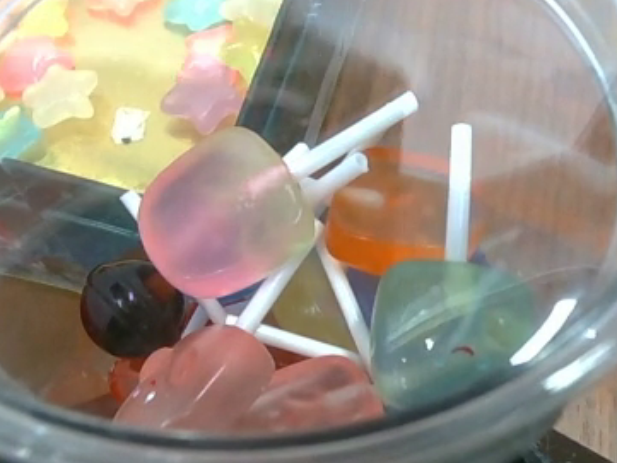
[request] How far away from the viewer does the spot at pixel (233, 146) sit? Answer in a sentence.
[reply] The spot at pixel (233, 146) sits about 10 cm away.
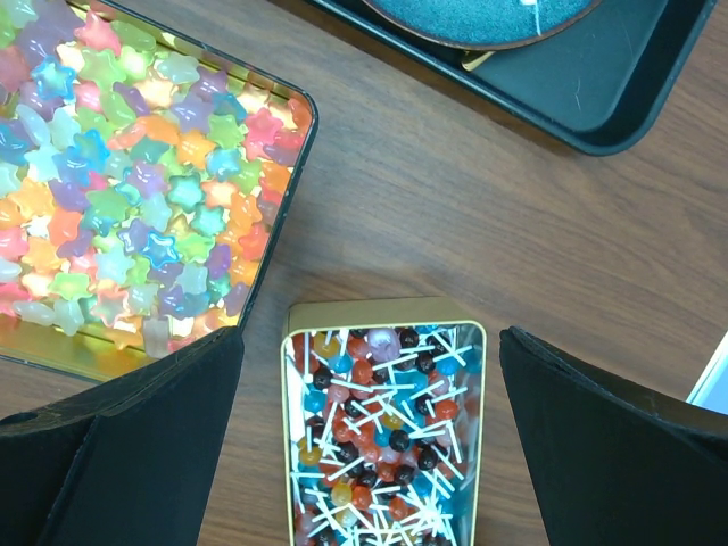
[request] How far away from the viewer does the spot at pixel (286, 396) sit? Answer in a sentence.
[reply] The spot at pixel (286, 396) sits about 25 cm away.
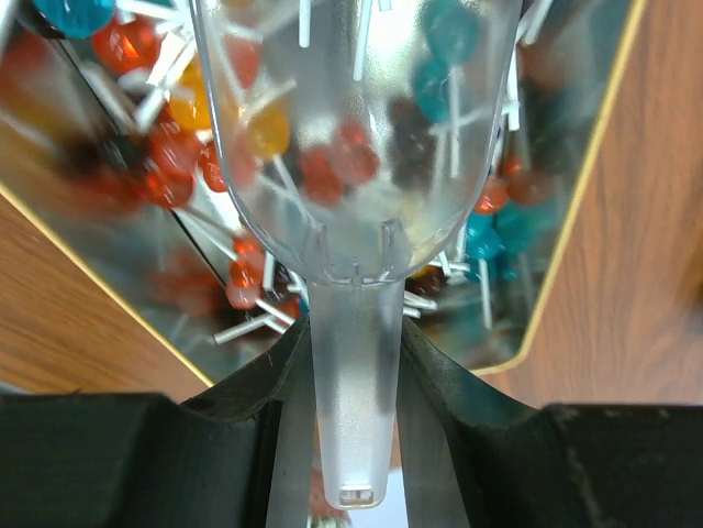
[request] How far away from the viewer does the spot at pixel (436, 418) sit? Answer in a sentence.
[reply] The spot at pixel (436, 418) sits about 7 cm away.
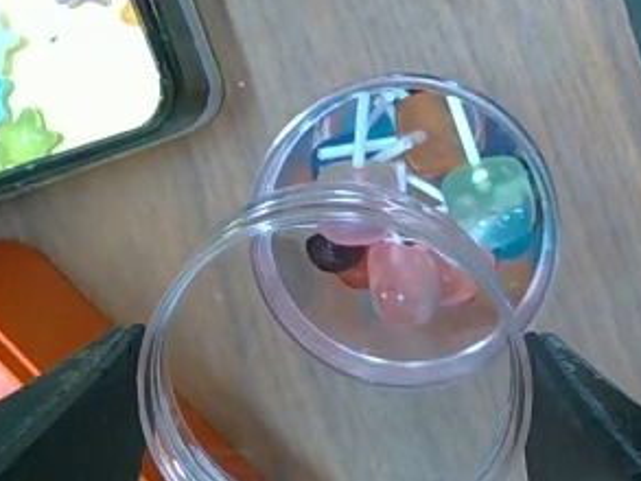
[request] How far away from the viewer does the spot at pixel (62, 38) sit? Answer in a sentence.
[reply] The spot at pixel (62, 38) sits about 29 cm away.
